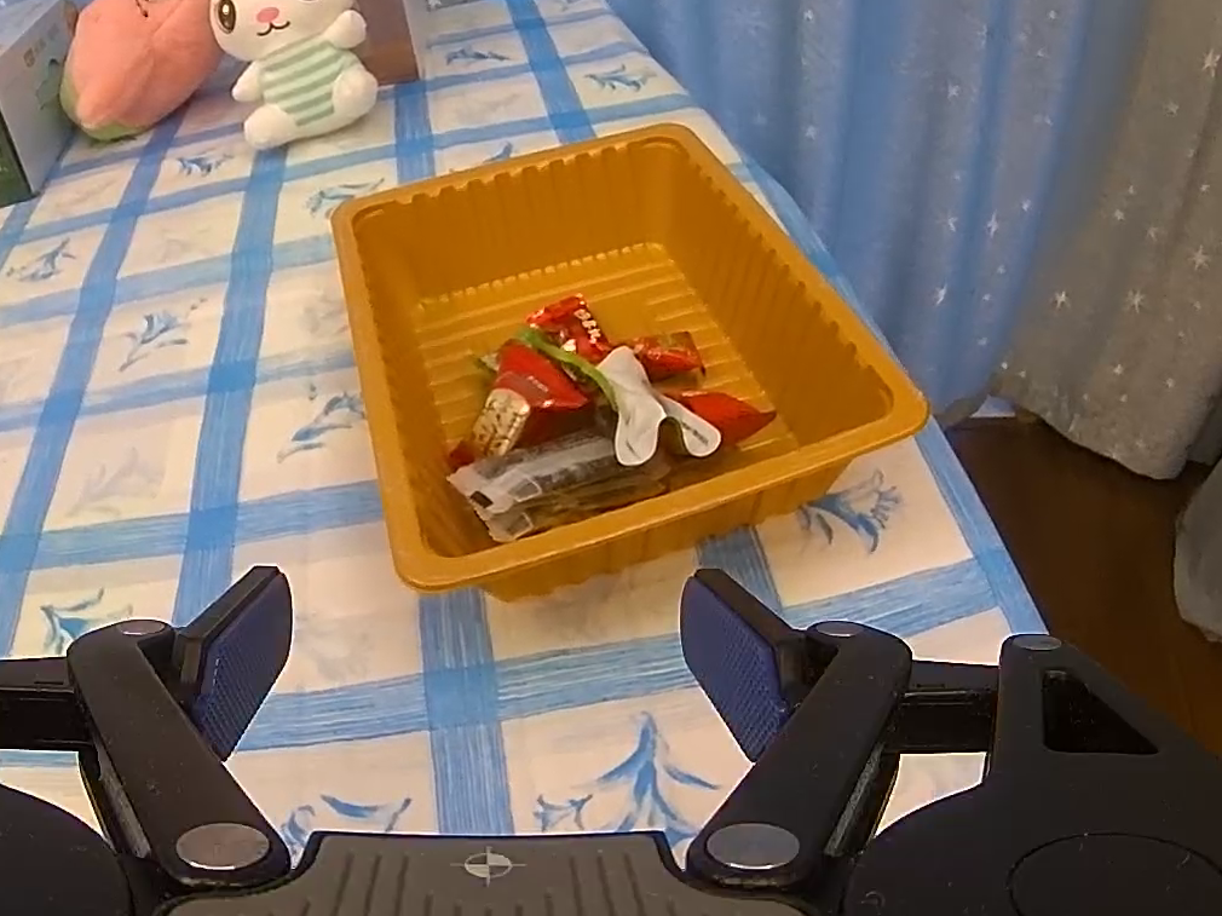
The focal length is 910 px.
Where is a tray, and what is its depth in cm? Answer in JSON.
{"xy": [640, 223], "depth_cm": 53.5}
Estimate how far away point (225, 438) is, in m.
0.47
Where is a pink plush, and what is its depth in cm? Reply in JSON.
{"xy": [142, 42], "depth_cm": 72.3}
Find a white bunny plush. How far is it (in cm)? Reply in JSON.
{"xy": [283, 4], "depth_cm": 64.1}
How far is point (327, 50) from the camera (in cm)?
66.5
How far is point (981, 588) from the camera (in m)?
0.33
